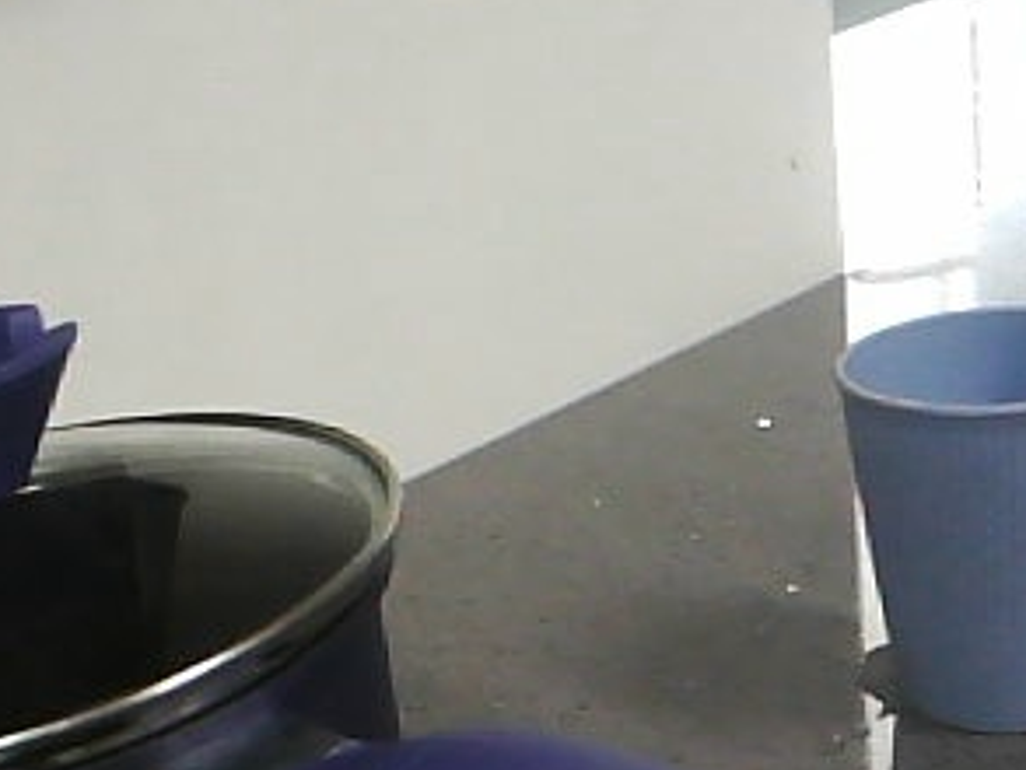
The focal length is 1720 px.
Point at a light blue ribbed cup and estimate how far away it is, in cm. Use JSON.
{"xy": [996, 418], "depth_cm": 45.3}
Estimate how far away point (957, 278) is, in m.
0.891
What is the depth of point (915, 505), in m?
0.483
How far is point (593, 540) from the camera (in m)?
0.679
